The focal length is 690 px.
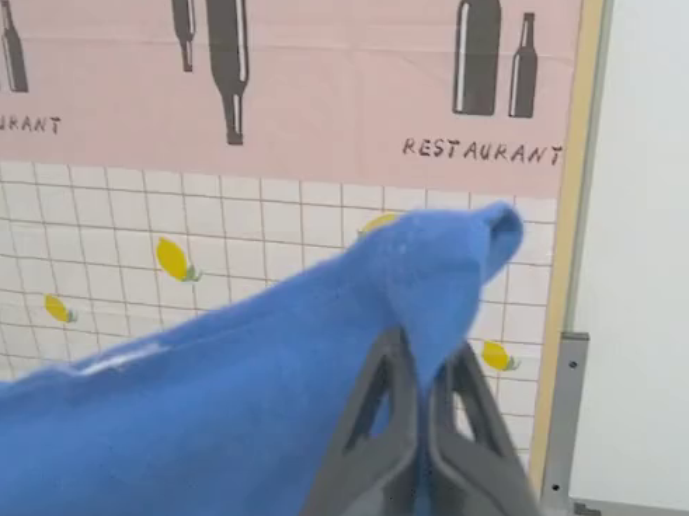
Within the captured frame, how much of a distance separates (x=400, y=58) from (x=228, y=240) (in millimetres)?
304

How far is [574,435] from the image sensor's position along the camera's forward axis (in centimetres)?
99.8

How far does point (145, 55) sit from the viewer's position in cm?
81.0

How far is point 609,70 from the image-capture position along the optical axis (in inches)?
33.06

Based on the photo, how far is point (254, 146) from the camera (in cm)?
81.5

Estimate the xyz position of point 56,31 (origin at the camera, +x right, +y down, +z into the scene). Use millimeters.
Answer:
(-327, -259, 828)

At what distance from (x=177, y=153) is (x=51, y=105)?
6.49 inches

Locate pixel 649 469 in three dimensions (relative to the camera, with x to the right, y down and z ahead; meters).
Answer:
(0.466, 0.323, 1.013)

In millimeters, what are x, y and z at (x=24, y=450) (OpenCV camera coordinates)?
(-71, 43, 158)

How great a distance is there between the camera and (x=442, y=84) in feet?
2.421

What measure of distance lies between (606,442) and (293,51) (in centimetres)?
72.2

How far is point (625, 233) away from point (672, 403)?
0.273 m

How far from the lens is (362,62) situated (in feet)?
2.464

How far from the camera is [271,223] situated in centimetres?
84.3

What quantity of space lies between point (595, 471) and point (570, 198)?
20.33 inches

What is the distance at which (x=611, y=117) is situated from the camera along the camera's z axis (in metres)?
0.858

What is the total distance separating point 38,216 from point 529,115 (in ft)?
2.057

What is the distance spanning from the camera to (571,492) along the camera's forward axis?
106.0 cm
